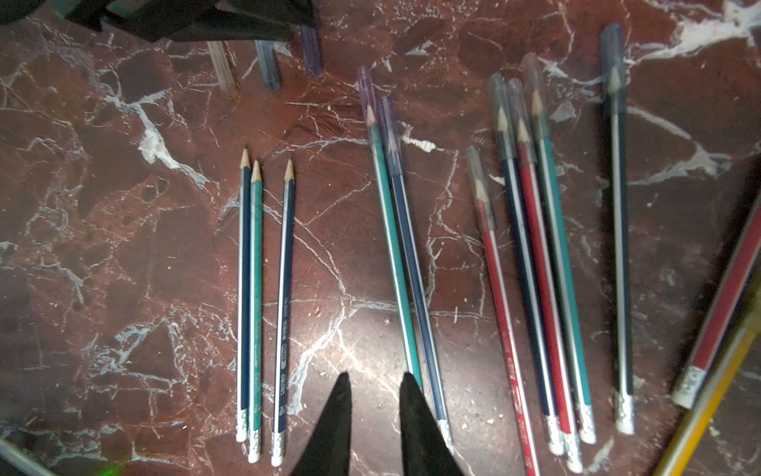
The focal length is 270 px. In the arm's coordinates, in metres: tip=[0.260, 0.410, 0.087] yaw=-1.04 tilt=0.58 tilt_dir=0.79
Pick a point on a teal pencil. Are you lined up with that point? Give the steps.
Teal pencil: pixel (255, 394)
Going straight down, the gripper lands at: (394, 333)
Error right in the picture ≈ -0.091 m
Error up in the picture ≈ -0.039 m
Picture right, in the arm's axes = (cos(yaw), sin(yaw)) = (cos(-1.04), sin(-1.04)) = (0.506, -0.862)
Picture up, in the arm's axes = (-sin(yaw), cos(yaw)) = (0.862, 0.506)
Move = error right × picture right + error up × picture up = -0.091 × (0.506, -0.862) + (-0.039) × (0.862, 0.506) = (-0.080, 0.059) m
New position = tip + move = (0.260, 0.410) + (-0.080, 0.059) = (0.180, 0.469) m
Distance to move = √((-0.080)² + 0.059²) = 0.099 m
Lined up (within 0.02 m)? 0.099 ≥ 0.02, so no
